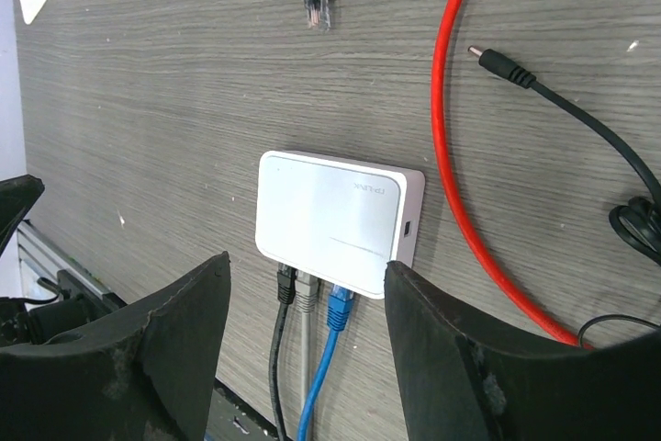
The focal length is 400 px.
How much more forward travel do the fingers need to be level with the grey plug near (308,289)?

0.05 meters

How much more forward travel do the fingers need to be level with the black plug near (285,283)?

0.06 meters

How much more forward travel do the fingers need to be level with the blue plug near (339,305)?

0.03 meters

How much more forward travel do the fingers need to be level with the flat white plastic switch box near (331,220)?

0.06 meters

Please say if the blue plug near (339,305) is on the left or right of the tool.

right

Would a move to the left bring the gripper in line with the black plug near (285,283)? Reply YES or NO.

YES

